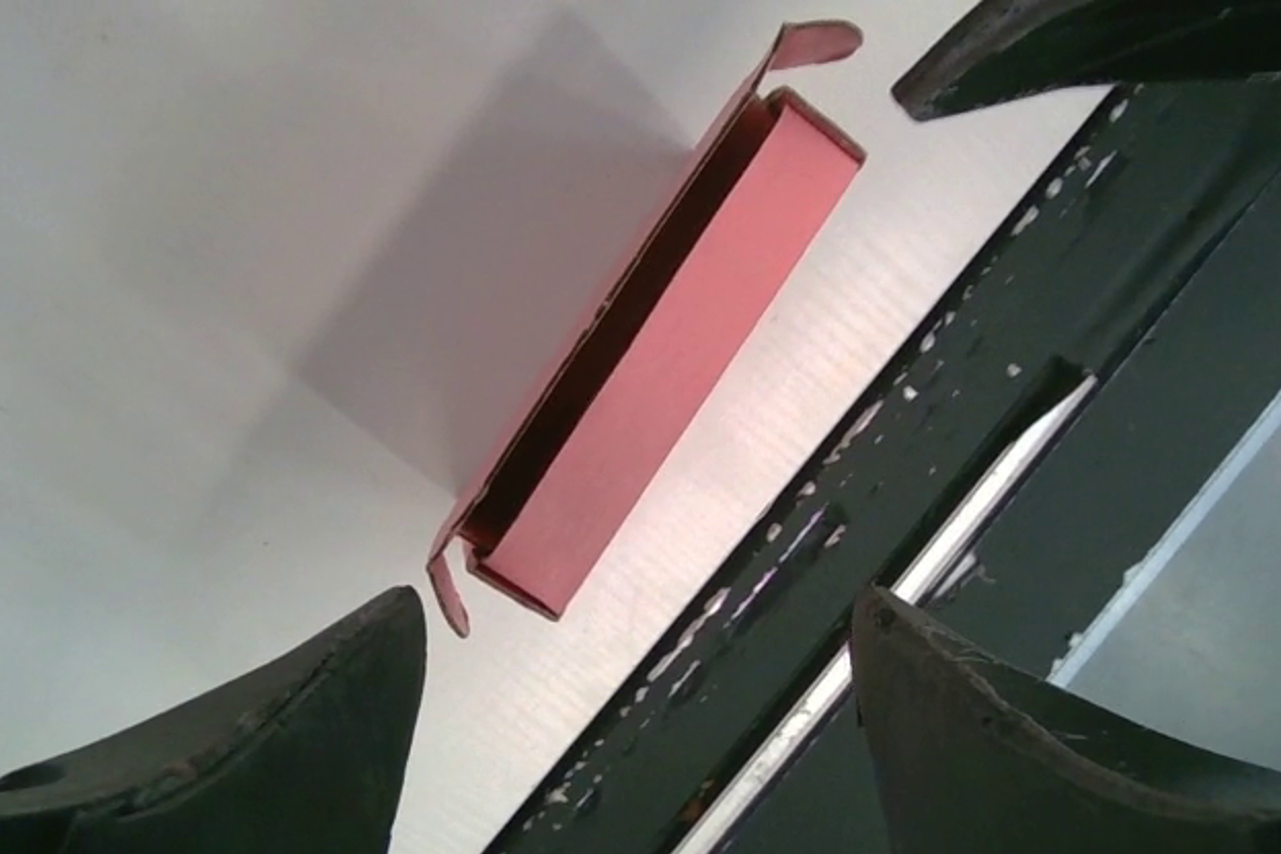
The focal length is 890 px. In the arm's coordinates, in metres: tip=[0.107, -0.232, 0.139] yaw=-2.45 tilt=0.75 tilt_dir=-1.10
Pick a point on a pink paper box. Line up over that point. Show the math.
Pink paper box: pixel (547, 503)
Where the gripper would land: (592, 543)
Offset right in the picture ≈ -0.010 m
Offset up in the picture ≈ 0.010 m
Picture right, in the arm's axes = (cos(yaw), sin(yaw)) = (cos(-2.45), sin(-2.45)) = (-0.770, -0.638)
Picture up, in the arm's axes = (-sin(yaw), cos(yaw)) = (0.638, -0.770)
Move = offset right · picture right + offset up · picture up = -0.010 · (-0.770, -0.638) + 0.010 · (0.638, -0.770) = (0.014, -0.001) m
Goal = tip + move = (0.107, -0.232) + (0.014, -0.001) = (0.121, -0.233) m
Distance to move = √(0.014² + (-0.001)²) = 0.014 m
Lined up already (within 0.02 m)? 0.014 < 0.02, so yes
